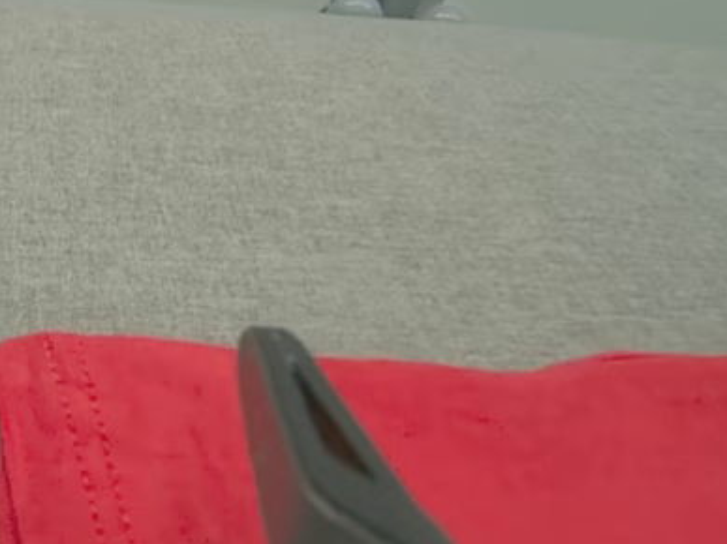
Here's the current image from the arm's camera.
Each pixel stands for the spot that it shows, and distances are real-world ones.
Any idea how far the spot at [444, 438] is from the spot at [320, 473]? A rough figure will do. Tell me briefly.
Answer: Straight line: 9 cm.
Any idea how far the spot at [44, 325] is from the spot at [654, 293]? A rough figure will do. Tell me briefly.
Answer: Straight line: 14 cm.
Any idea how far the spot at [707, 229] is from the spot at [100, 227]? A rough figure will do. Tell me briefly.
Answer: Straight line: 15 cm.
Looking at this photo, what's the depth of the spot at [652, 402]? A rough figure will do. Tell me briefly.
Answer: Estimated at 20 cm.
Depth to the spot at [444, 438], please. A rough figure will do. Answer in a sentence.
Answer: The camera is 18 cm from the spot at [444, 438].
